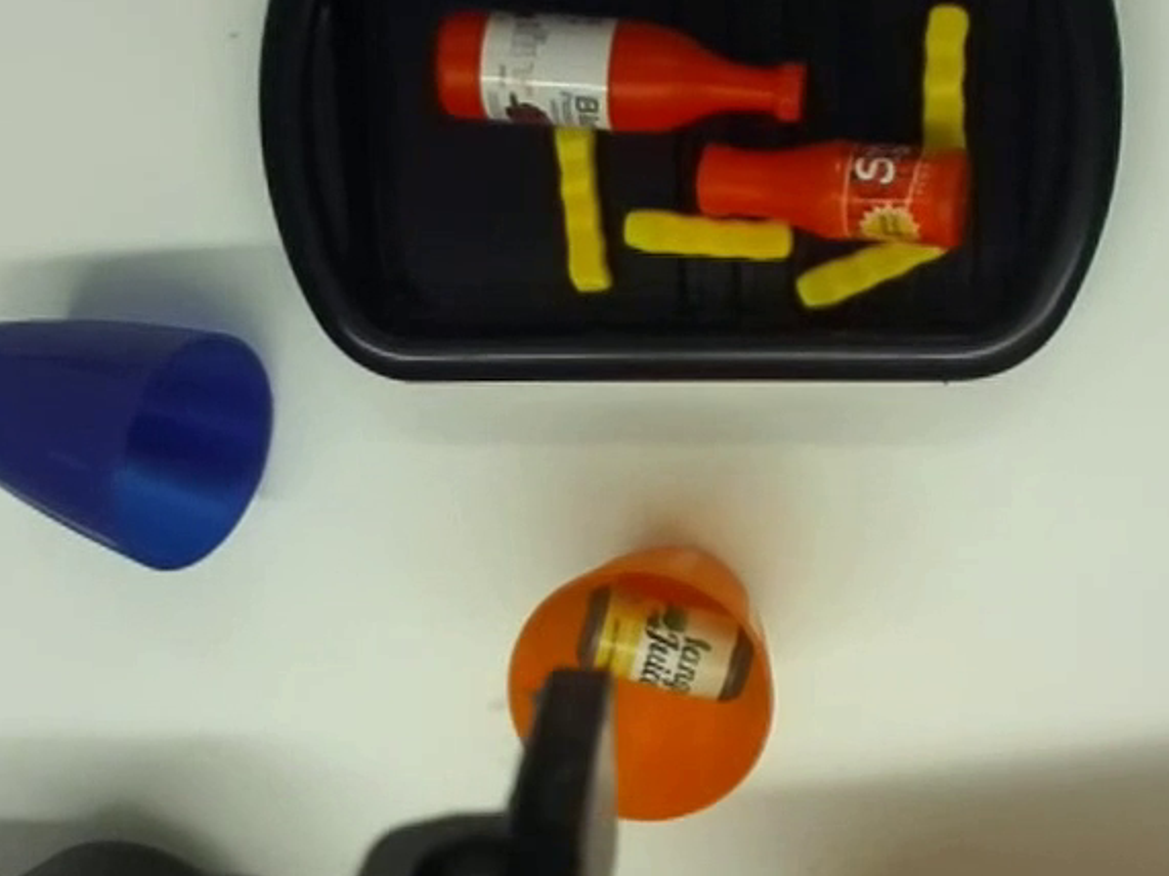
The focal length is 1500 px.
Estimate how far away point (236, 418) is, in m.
0.511
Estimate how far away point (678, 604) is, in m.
0.460
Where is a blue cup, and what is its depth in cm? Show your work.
Pixel: (113, 432)
Edges: (58, 521), (156, 323)
Size in pixels = √((156 - 58)² + (521 - 323)²) = 221 px
Real size ≈ 6.8 cm
Depth = focal length · real size / size in pixels = 1500 · 6.8 / 221 = 46.2 cm
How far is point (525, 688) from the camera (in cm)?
44.0
